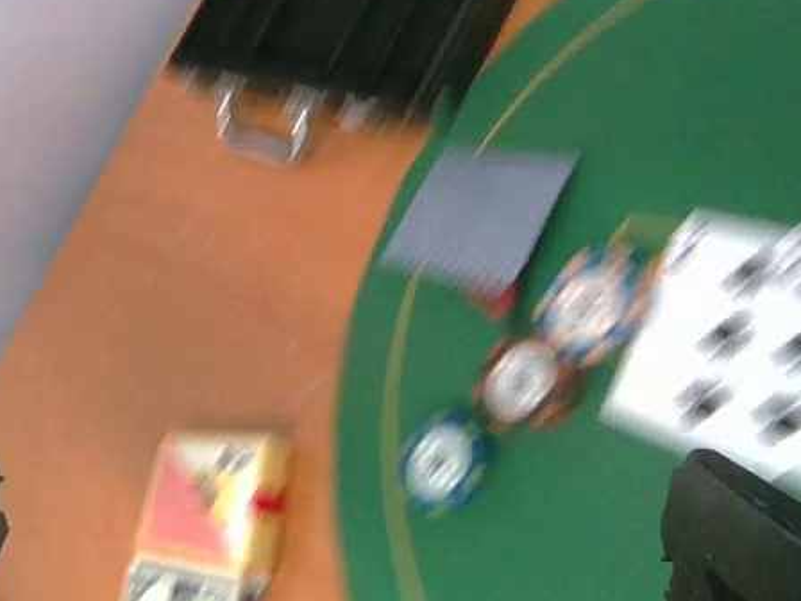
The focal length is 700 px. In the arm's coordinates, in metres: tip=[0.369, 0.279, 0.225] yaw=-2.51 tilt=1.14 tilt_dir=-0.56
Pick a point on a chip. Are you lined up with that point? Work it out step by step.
Chip: at (446, 451)
Going straight down, the gripper lands at: (727, 590)
Error right in the image ≈ -0.095 m
Error up in the image ≈ 0.057 m
Image right, in the arm's axes = (cos(yaw), sin(yaw)) = (cos(-2.51), sin(-2.51)) = (-0.807, -0.590)
Image up, in the arm's axes = (-sin(yaw), cos(yaw)) = (0.590, -0.807)
Move = error right × image right + error up × image up = -0.095 × (-0.807, -0.590) + 0.057 × (0.590, -0.807) = (0.110, 0.010) m
Target = tip + move = (0.369, 0.279) + (0.110, 0.010) = (0.479, 0.289) m
Length of the move = √(0.110² + 0.010²) = 0.110 m
Lined up (within 0.02 m)? 0.110 ≥ 0.02, so no
